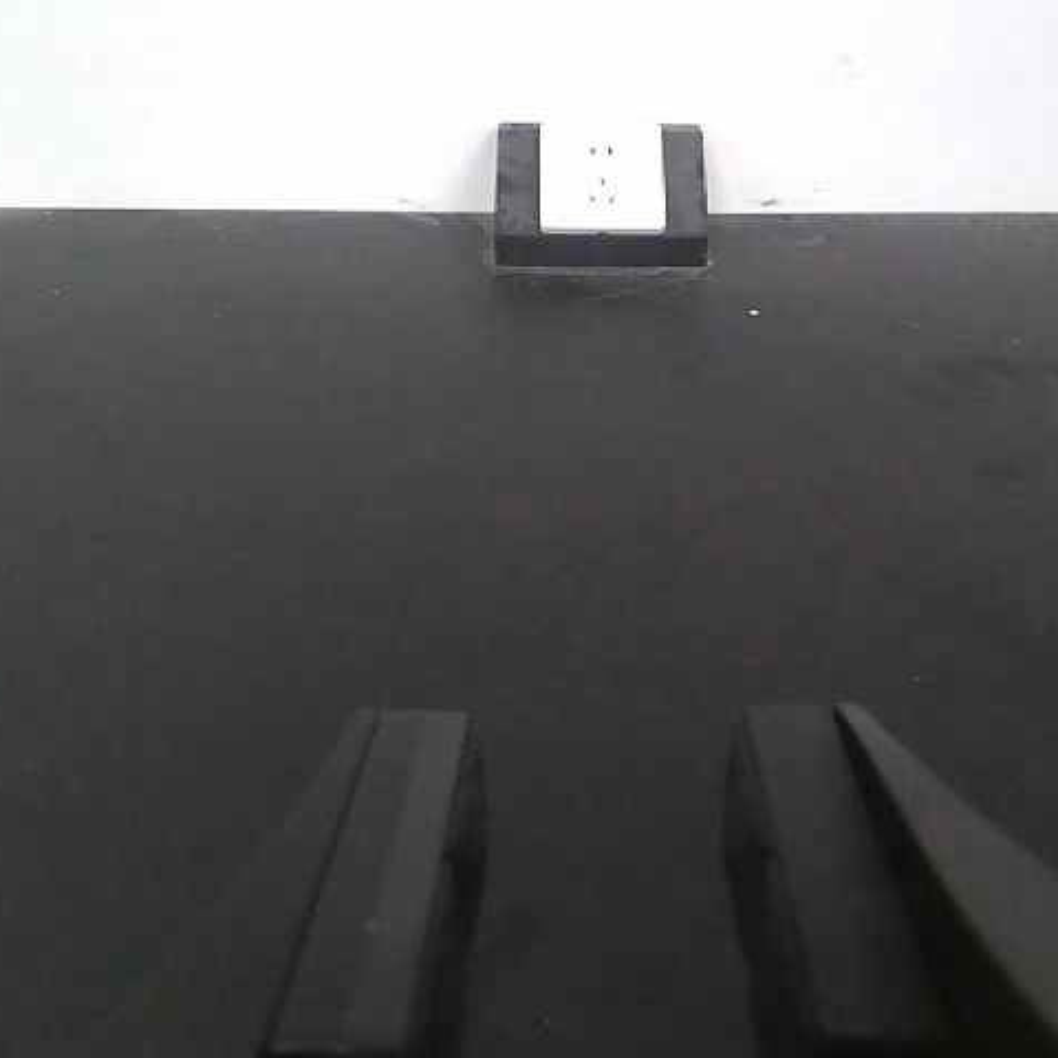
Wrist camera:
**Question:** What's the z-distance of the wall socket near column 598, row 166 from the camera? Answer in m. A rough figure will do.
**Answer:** 0.74

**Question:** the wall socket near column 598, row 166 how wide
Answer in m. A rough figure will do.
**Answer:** 0.09

